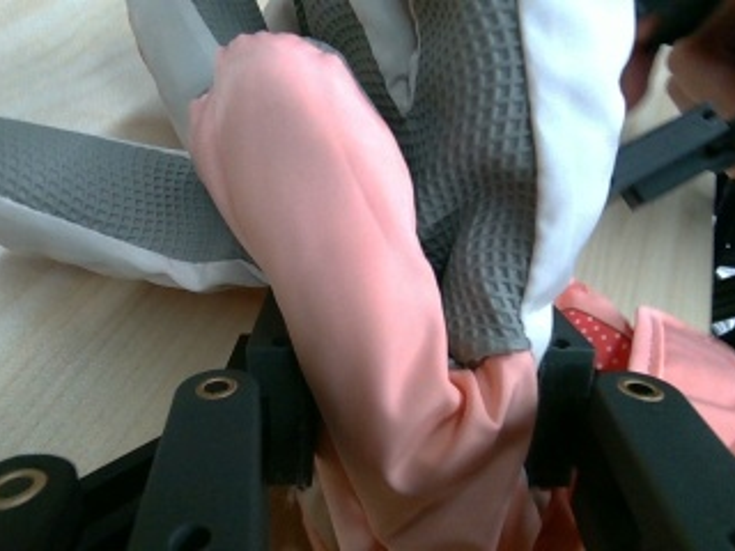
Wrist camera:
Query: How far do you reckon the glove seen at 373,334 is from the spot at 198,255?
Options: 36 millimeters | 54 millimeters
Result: 36 millimeters
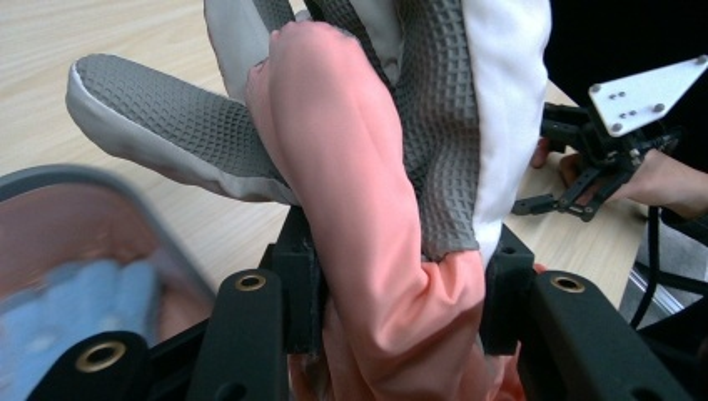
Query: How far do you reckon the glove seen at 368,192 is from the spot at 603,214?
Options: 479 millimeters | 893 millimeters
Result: 479 millimeters
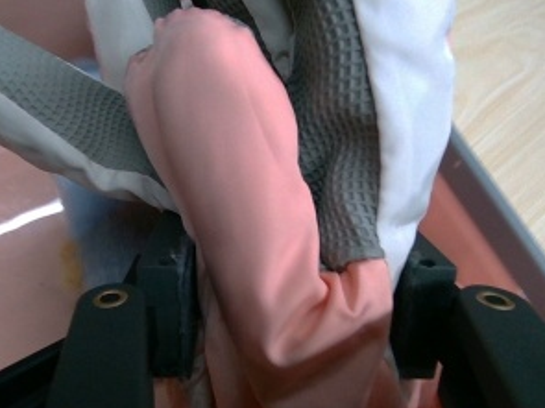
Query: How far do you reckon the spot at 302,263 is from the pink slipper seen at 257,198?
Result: 14 millimeters.
